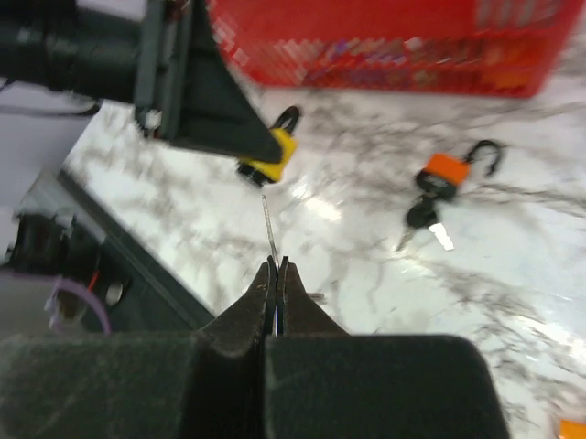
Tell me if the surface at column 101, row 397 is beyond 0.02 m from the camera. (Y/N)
Y.

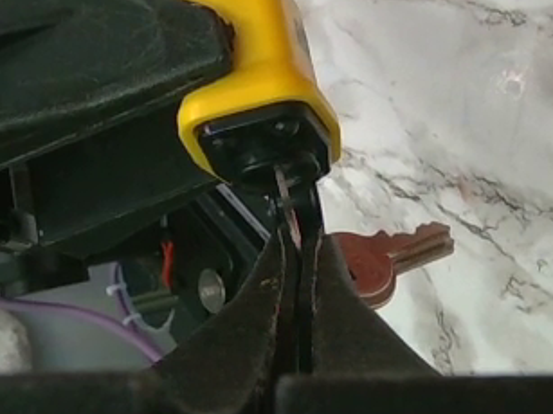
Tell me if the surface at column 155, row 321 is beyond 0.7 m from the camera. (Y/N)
N.

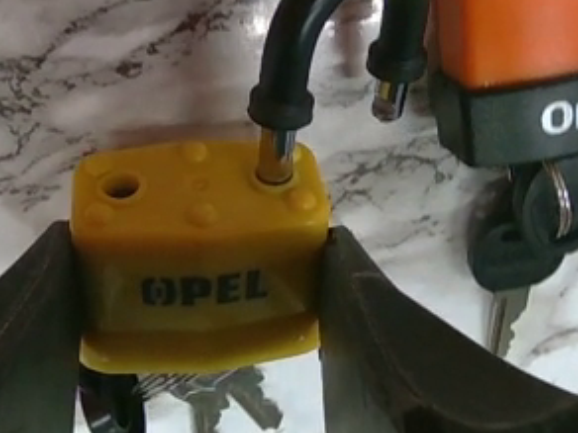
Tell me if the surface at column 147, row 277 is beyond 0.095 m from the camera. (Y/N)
Y.

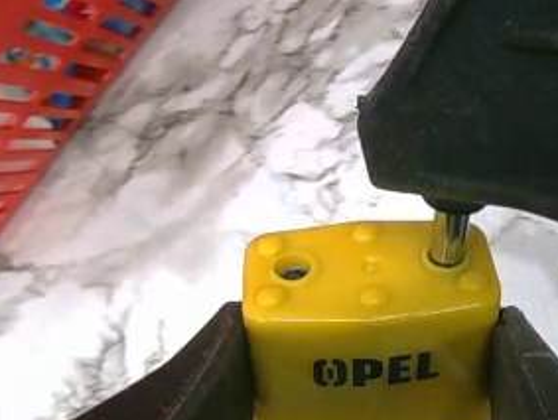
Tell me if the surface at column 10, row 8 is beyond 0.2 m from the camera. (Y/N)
Y.

